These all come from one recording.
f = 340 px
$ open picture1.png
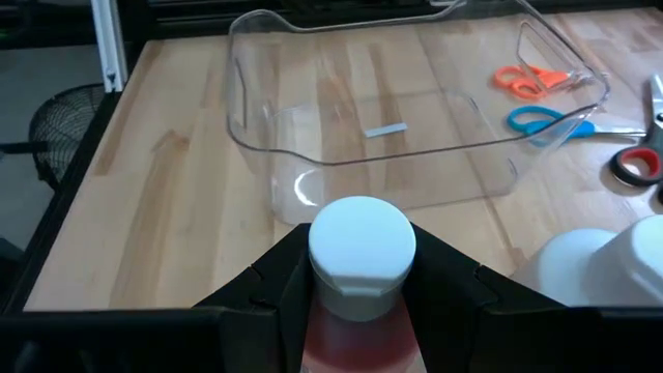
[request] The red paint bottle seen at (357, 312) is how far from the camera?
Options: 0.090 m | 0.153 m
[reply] 0.090 m
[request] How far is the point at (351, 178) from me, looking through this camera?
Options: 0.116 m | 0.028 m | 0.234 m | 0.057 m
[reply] 0.234 m
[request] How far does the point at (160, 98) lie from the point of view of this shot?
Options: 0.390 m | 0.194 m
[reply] 0.390 m
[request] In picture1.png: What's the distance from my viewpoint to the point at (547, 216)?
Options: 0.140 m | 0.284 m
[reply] 0.284 m
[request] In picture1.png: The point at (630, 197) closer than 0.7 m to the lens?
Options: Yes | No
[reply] Yes
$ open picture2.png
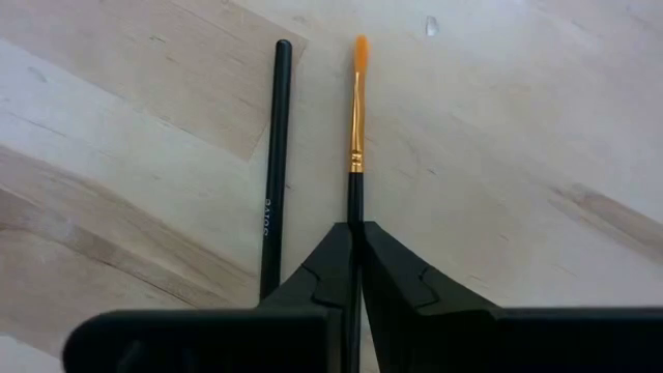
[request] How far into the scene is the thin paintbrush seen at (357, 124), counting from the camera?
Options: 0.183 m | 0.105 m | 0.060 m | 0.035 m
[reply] 0.105 m
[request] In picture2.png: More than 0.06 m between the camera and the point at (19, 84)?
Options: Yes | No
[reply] Yes
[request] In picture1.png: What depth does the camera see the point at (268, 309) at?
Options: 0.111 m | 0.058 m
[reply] 0.058 m
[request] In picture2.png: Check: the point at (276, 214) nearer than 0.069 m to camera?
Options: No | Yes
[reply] No
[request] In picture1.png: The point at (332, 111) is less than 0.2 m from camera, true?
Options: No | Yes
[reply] No
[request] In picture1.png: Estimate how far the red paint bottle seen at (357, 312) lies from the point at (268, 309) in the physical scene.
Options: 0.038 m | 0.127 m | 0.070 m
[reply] 0.038 m
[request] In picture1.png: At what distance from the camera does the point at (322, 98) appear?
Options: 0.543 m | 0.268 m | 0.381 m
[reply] 0.381 m
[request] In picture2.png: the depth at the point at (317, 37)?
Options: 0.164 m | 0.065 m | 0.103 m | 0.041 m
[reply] 0.103 m
